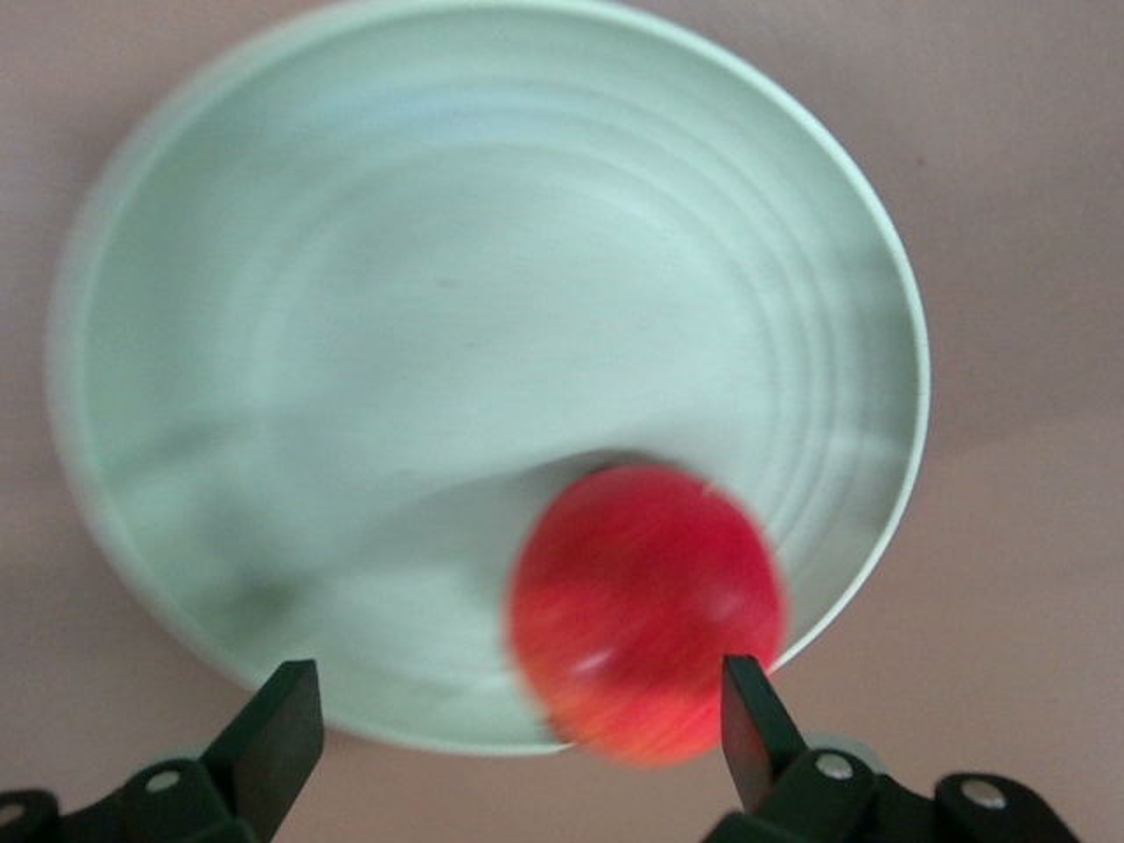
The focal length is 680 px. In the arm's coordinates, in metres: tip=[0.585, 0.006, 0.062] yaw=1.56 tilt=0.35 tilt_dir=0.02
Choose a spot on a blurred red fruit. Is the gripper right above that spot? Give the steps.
Blurred red fruit: at (643, 610)
Where the gripper would land: (523, 622)
Offset right in the image ~ 0.030 m
Offset up in the image ~ 0.012 m
Image right, in the arm's axes = (cos(yaw), sin(yaw)) = (cos(1.56), sin(1.56)) = (0.011, 1.000)
Image up, in the arm's axes = (-sin(yaw), cos(yaw)) = (-1.000, 0.011)
Move = offset right * image right + offset up * image up = 0.030 * (0.011, 1.000) + 0.012 * (-1.000, 0.011) = (-0.012, 0.030) m
New position = tip + move = (0.585, 0.006) + (-0.012, 0.030) = (0.573, 0.036) m
Distance to move = sqrt((-0.012)**2 + 0.030**2) = 0.032 m
Lined up (within 0.02 m)? 0.032 >= 0.02, so no
